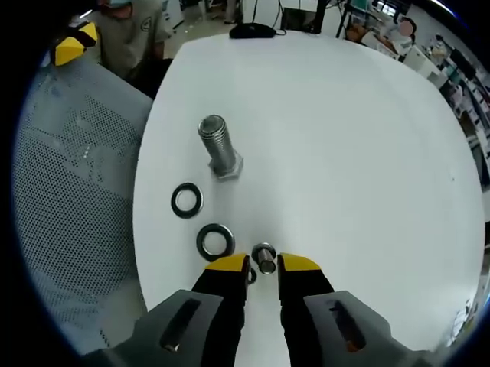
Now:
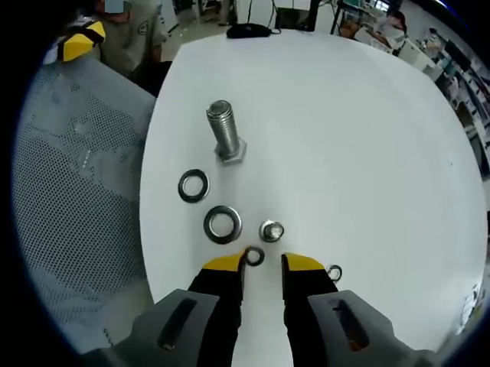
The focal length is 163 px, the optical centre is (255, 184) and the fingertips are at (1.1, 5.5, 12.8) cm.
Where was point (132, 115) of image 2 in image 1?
[128, 118]
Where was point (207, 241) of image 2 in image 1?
[200, 259]
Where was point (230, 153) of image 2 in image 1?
[226, 169]
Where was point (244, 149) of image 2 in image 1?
[241, 164]
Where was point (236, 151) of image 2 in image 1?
[232, 167]
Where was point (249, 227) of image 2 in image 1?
[243, 245]
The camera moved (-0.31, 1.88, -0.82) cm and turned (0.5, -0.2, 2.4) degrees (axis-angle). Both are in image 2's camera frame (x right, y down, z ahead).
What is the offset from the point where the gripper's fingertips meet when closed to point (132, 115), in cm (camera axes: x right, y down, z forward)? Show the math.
In image 1: (128, 118)
Lens distortion: too large to triangulate
Depth by eye ≈ 17.9 cm
Right of the camera ≈ -19.0 cm
Down from the camera ≈ -10.7 cm
Offset = (right, down, depth) − fingertips = (-19.0, -10.7, 17.9) − (1.1, 5.5, 12.8) = (-20.1, -16.2, 5.1) cm
Between the fingers? no
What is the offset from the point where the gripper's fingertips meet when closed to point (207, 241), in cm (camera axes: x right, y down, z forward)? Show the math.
In image 1: (200, 259)
Lens distortion: too large to triangulate
Depth by eye ≈ 14.4 cm
Right of the camera ≈ -4.5 cm
Down from the camera ≈ 5.5 cm
Offset = (right, down, depth) − fingertips = (-4.5, 5.5, 14.4) − (1.1, 5.5, 12.8) = (-5.6, 0.0, 1.6) cm
Between the fingers? no
